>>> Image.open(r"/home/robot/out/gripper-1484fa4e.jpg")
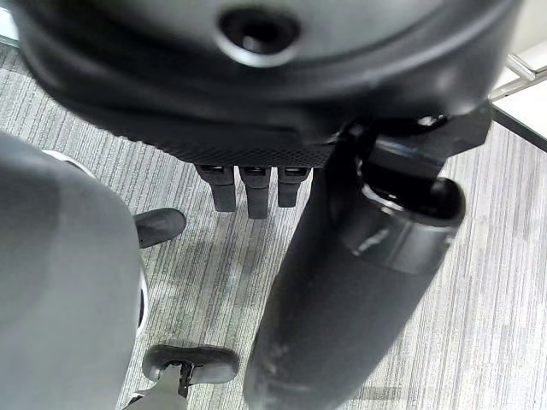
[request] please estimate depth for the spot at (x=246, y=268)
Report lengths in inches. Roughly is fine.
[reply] about 23 inches
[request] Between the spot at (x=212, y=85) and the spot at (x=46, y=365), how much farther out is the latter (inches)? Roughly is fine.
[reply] about 4 inches
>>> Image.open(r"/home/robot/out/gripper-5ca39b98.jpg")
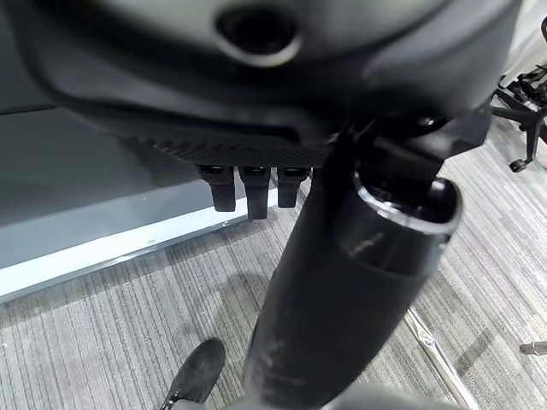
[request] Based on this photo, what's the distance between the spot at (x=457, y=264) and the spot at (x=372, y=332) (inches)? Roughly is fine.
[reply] about 33 inches
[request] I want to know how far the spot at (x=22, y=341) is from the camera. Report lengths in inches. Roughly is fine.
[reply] about 17 inches
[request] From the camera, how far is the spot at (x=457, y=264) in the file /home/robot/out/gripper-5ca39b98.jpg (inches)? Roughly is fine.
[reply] about 30 inches
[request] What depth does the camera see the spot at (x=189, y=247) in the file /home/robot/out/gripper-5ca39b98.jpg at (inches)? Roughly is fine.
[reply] about 23 inches
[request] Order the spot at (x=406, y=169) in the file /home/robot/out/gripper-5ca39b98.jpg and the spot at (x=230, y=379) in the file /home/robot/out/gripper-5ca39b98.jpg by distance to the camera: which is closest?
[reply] the spot at (x=406, y=169) in the file /home/robot/out/gripper-5ca39b98.jpg
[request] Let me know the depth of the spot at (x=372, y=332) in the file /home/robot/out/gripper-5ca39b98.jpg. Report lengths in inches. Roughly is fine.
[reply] about 3 inches
